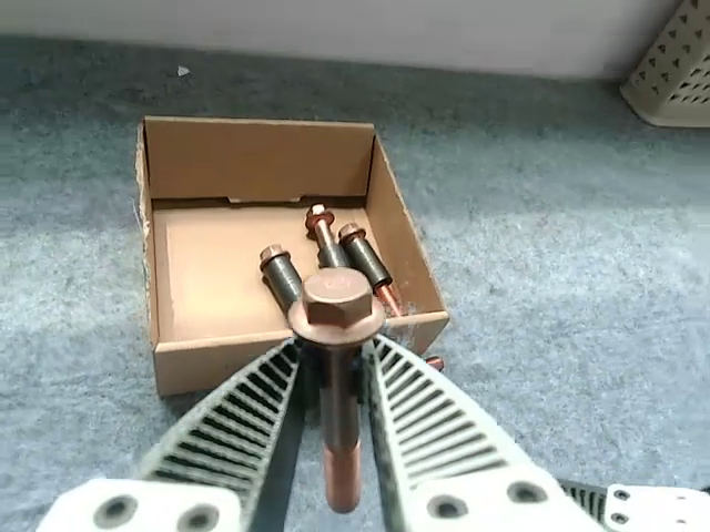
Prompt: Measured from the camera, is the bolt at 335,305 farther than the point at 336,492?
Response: no

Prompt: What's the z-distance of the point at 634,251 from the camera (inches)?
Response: Measured from the camera, the point at 634,251 is 16.9 in away.

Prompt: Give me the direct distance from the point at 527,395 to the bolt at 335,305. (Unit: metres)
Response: The segment joining the point at 527,395 and the bolt at 335,305 has a length of 0.244 m.

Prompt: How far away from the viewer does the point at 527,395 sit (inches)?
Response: The camera sees the point at 527,395 at a depth of 12.5 in.

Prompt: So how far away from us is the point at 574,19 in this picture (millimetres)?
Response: Measured from the camera, the point at 574,19 is 515 mm away.

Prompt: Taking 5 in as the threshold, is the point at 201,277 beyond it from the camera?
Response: yes

